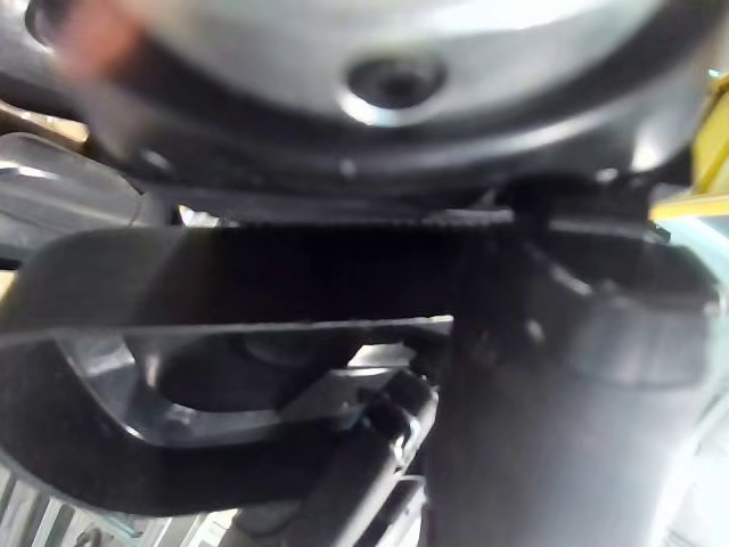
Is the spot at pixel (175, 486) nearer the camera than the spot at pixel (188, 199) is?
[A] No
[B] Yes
A
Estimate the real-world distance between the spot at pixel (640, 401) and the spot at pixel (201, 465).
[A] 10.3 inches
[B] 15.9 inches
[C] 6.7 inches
C
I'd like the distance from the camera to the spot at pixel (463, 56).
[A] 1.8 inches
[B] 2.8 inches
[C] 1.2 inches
A
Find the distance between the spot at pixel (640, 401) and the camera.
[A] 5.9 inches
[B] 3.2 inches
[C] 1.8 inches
C
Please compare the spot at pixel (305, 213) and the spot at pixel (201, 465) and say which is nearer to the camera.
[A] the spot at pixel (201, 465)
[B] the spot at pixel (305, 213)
B
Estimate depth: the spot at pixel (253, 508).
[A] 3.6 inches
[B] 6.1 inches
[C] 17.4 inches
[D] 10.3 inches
B
